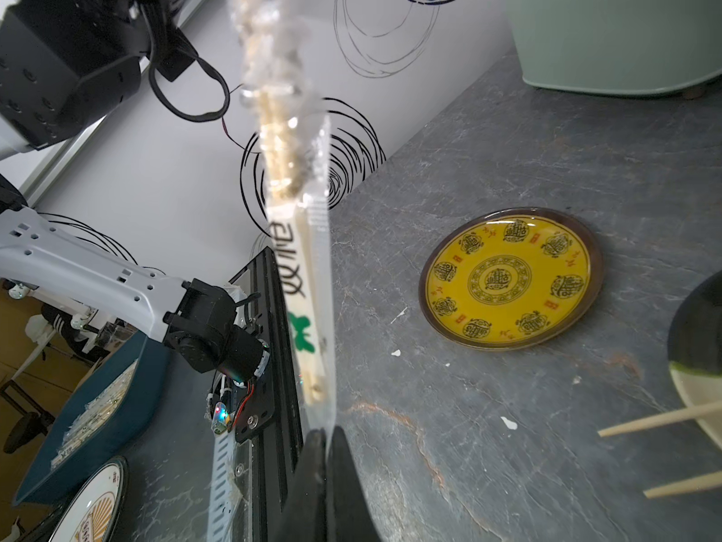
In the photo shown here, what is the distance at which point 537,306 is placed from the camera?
277 mm

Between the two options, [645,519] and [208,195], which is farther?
[208,195]

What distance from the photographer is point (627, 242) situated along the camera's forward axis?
0.275 m

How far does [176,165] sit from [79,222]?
226 mm

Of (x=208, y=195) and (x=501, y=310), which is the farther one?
(x=208, y=195)

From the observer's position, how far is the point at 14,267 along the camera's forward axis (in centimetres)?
26.2

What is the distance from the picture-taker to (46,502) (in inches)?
20.21

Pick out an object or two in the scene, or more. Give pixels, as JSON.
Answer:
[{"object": "clear sleeve", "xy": [317, 281]}]

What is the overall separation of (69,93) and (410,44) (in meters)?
0.589

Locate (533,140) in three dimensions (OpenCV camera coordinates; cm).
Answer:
(21.0, -15.1, 40.5)

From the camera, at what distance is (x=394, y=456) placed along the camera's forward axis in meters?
0.270

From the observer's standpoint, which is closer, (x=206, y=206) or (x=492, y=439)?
(x=492, y=439)

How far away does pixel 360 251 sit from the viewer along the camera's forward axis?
474 millimetres

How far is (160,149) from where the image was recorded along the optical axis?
52.8cm

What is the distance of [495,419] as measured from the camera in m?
0.248

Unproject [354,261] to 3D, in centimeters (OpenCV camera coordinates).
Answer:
(-1.3, -1.3, 46.7)

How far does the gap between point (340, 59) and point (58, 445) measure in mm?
988

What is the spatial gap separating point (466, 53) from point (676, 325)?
23.31 inches
